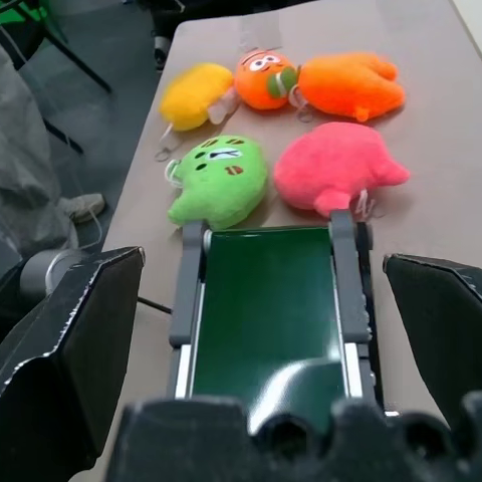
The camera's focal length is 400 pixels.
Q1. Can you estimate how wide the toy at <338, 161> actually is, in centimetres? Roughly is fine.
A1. 10

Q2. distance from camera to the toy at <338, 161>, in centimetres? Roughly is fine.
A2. 32

